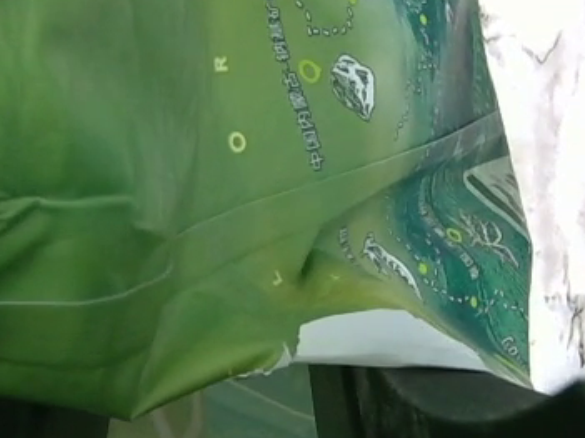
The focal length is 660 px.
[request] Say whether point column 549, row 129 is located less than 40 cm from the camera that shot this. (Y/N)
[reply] Y.
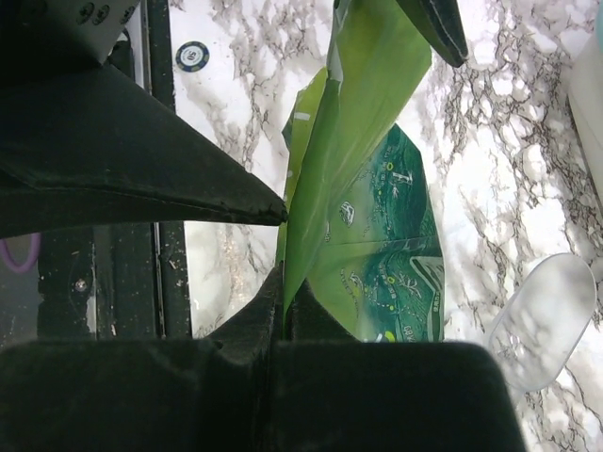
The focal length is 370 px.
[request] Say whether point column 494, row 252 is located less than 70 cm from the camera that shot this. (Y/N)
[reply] Y.
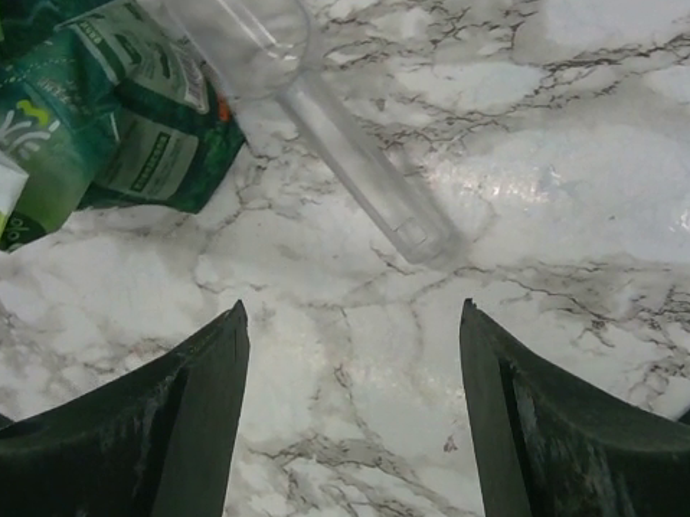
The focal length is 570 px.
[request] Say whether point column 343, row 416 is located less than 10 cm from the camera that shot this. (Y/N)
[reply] N.
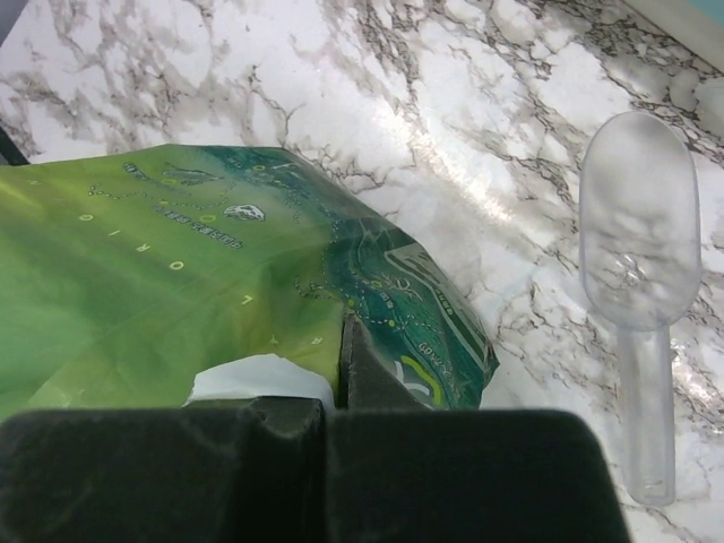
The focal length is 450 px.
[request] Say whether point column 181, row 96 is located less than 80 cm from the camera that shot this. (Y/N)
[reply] Y.
